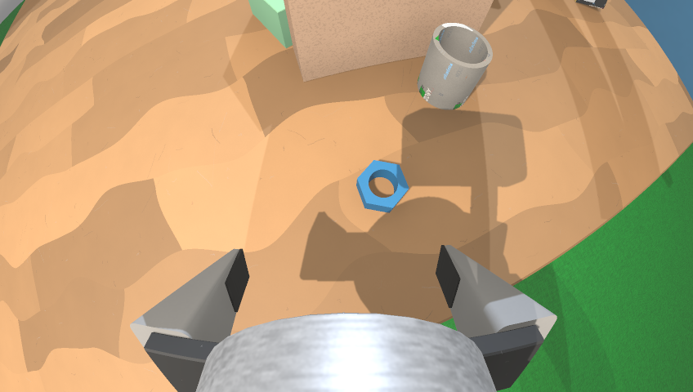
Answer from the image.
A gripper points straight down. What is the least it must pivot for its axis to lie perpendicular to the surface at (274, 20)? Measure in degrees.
90

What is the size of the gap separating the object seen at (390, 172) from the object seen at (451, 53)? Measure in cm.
6

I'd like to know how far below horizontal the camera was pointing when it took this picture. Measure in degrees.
75

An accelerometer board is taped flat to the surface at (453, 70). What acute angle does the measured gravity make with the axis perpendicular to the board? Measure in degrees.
90

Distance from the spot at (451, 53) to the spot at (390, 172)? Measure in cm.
10

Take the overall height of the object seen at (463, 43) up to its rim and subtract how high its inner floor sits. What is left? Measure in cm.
4

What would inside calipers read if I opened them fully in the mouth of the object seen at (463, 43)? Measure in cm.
3

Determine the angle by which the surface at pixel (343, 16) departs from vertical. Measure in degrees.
0

